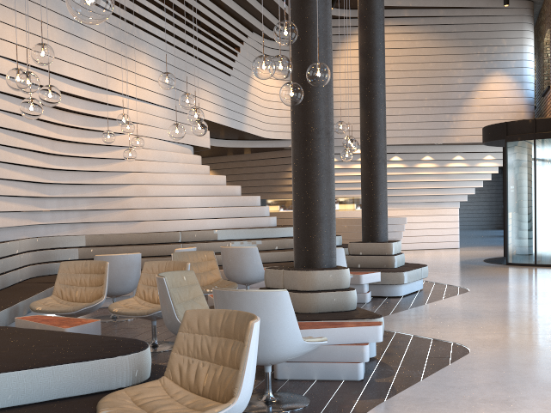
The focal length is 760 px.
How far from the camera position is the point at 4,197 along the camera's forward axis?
857cm

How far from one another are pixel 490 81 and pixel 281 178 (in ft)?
19.0

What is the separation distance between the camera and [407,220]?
20.1m

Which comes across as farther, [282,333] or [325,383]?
[325,383]

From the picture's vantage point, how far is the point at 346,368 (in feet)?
17.5

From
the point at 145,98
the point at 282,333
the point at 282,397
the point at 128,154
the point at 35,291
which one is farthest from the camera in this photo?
the point at 145,98

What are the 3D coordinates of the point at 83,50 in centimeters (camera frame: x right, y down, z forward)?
(-242, -197, 969)

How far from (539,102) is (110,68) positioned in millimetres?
13464

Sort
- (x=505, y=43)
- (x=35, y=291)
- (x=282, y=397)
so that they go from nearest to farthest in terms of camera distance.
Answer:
(x=282, y=397), (x=35, y=291), (x=505, y=43)

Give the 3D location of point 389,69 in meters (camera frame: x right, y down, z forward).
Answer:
(2.80, -3.34, 18.72)

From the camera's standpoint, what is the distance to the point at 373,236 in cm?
1078

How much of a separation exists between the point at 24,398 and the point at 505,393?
3.03 meters

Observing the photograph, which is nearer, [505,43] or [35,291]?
[35,291]

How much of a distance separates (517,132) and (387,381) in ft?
33.7

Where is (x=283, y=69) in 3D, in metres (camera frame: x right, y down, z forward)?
(0.05, -0.93, 5.21)

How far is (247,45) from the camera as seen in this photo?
55.7 feet

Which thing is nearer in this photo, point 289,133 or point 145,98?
point 145,98

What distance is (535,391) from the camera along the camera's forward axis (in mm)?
4908

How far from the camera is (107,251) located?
10.9 meters

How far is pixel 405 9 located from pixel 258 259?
437 inches

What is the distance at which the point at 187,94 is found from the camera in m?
7.65

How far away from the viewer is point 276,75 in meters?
5.24

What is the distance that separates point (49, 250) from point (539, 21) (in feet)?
48.9
